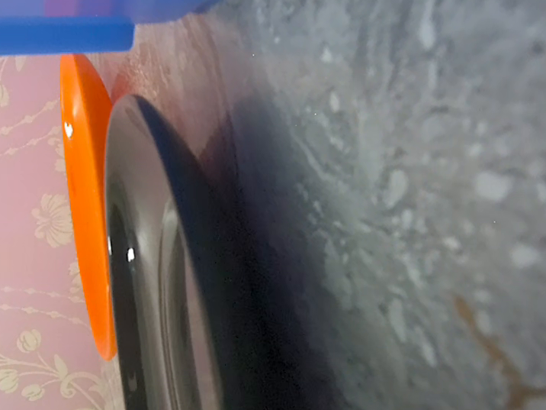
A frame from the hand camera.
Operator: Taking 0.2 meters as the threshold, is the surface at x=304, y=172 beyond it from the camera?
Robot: no
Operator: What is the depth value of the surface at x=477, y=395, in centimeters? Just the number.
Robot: 6.0
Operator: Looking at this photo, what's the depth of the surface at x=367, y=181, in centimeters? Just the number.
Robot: 7.5
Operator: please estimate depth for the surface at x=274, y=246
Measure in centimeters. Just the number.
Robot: 10.5
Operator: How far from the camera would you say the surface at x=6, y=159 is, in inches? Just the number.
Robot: 19.5
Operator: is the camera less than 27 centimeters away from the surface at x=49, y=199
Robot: no
